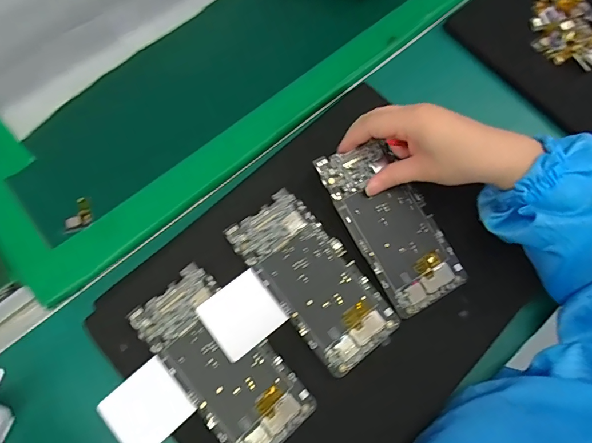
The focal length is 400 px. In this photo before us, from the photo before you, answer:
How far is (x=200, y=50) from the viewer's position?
0.46 m

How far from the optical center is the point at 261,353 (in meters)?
0.33

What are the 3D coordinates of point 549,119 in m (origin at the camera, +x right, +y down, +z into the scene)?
(0.275, -0.111, 0.438)

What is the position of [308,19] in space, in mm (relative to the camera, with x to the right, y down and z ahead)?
(14, -237, 474)

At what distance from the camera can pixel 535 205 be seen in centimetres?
30.8

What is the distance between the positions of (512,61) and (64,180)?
49.4 cm

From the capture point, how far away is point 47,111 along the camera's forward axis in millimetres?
410

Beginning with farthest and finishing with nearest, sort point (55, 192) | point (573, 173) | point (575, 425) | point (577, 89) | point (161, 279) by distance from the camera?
point (577, 89)
point (55, 192)
point (161, 279)
point (573, 173)
point (575, 425)

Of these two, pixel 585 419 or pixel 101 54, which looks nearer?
pixel 585 419

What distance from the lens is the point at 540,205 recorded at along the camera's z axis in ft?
1.00

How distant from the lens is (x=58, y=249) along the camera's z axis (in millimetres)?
373

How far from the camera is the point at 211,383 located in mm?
322

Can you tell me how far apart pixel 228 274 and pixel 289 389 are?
106 mm

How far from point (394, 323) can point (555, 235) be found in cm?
13.8

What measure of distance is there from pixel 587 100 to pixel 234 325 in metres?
0.45

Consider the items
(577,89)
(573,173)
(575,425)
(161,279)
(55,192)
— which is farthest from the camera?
(577,89)

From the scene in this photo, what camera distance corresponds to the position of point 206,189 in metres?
0.40

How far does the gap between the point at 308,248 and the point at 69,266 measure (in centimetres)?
22.0

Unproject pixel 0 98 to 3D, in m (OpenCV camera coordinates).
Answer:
(-0.294, -0.123, 0.403)

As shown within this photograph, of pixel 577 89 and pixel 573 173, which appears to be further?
pixel 577 89

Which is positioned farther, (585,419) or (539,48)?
(539,48)

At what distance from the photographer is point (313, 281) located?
0.35 m

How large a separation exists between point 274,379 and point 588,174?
0.29 metres
